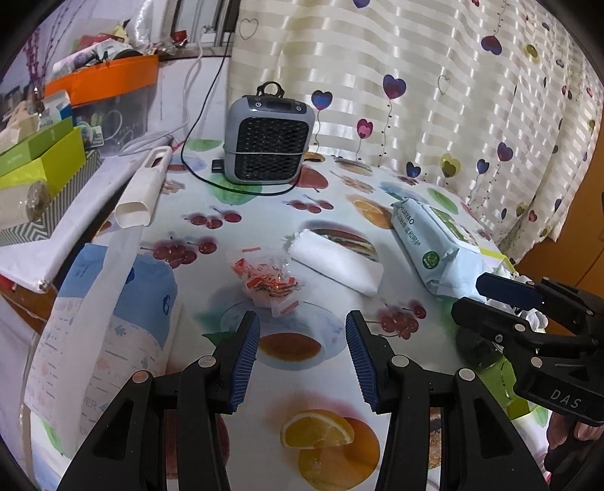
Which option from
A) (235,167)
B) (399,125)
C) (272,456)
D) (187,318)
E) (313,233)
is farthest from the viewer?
(399,125)

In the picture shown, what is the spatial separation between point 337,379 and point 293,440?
0.063 meters

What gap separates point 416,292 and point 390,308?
0.053 meters

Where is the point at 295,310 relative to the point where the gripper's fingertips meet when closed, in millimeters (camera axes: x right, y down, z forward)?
(-6, 14, 77)

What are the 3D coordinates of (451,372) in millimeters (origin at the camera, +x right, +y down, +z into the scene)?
(159, 123, 188)

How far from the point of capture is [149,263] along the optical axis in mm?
130

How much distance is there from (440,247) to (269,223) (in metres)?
0.213

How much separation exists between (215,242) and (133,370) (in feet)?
0.559

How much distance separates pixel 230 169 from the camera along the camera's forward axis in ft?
0.986

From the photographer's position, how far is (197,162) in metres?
0.357

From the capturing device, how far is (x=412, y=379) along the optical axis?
66 millimetres

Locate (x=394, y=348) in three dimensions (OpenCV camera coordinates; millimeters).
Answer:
(89, 88, 199)

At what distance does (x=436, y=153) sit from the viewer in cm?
53.5

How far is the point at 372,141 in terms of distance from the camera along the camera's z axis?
1.673 ft

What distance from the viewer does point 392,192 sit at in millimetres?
439

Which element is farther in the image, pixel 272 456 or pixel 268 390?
pixel 268 390

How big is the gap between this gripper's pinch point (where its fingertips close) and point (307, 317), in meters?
0.078

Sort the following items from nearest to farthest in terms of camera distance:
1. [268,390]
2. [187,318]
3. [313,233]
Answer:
1. [268,390]
2. [187,318]
3. [313,233]

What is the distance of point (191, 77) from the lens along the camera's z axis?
0.384 metres

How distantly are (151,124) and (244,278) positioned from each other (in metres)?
0.581

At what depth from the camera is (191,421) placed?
4.8 centimetres

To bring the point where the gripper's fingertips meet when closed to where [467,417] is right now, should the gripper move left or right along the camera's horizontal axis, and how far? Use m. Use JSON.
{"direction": "right", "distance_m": 0.050}

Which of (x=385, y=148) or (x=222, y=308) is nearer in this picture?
(x=222, y=308)

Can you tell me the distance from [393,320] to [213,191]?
28.5cm

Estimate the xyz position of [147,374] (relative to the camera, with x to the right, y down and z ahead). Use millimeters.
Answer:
(-58, 44, 65)

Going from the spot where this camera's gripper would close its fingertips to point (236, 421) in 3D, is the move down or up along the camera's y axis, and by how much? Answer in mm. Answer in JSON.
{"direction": "down", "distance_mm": 83}

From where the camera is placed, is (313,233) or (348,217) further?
(348,217)
